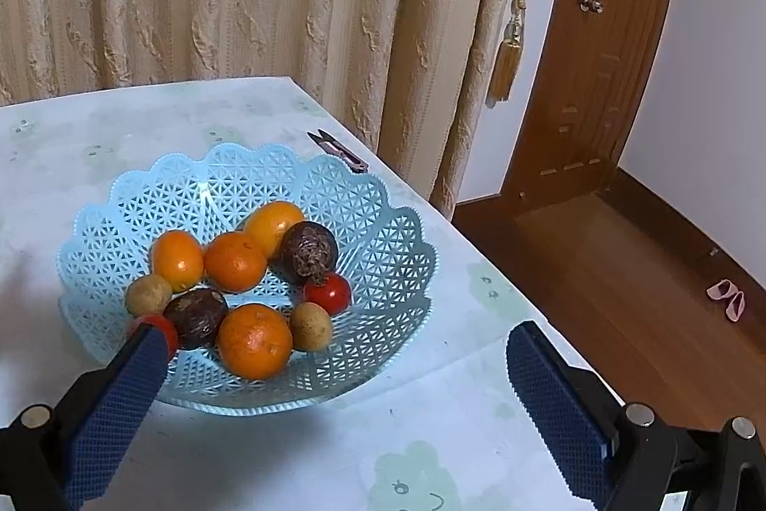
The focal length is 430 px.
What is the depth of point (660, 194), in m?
1.75
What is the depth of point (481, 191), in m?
1.49
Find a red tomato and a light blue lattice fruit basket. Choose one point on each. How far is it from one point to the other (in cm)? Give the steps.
Red tomato: at (332, 296), depth ≈ 23.9 cm
Light blue lattice fruit basket: at (386, 258), depth ≈ 26.6 cm
Offset across the image ≈ 3.9 cm
Depth offset = 26.6 − 23.9 = 2.7 cm
Distance = √(offset across the image² + depth offset²) = √(3.9² + 2.7²) = 4.7 cm
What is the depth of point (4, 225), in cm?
28.4
